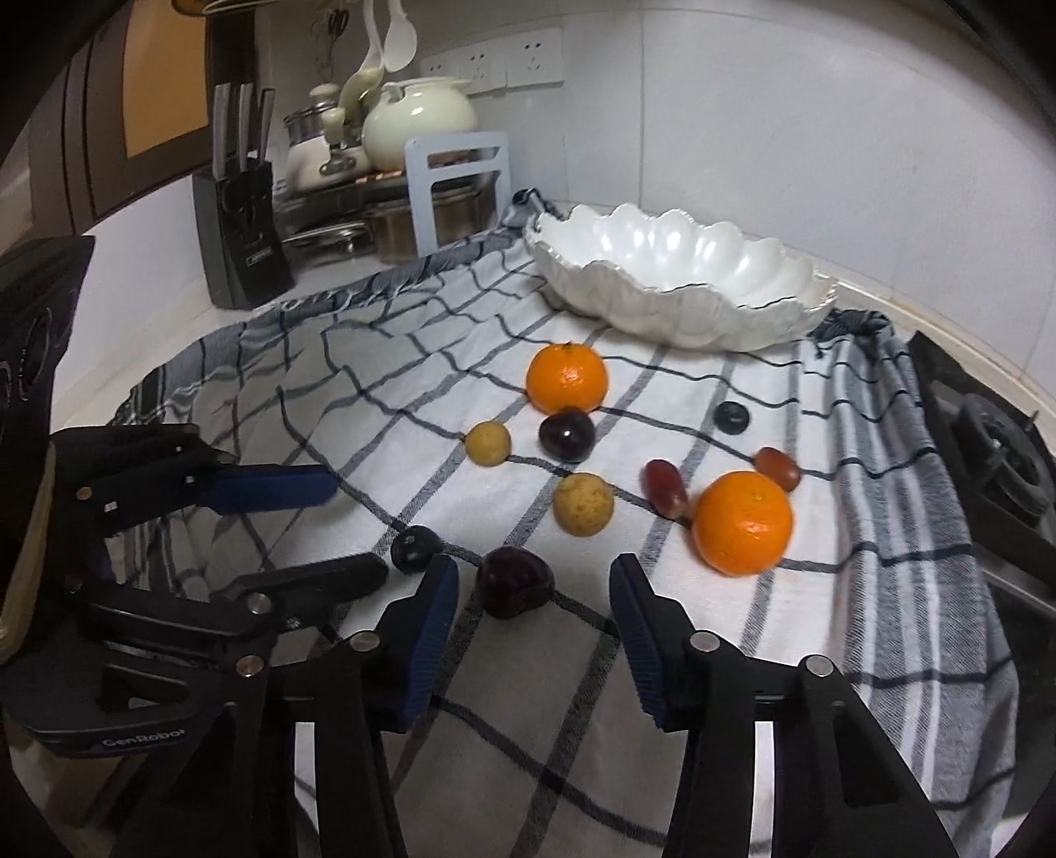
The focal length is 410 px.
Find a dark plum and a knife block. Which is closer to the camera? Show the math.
Dark plum: at (513, 581), depth ≈ 14.1 cm
Knife block: at (241, 231), depth ≈ 38.0 cm
Comparison: 14.1 < 38.0
Closer to the camera: dark plum
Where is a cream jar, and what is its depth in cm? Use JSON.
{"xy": [420, 119], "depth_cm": 36.3}
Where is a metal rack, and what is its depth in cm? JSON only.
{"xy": [456, 185], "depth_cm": 43.2}
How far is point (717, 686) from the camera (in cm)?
6.1
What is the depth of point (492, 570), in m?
0.15
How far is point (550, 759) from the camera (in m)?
0.11
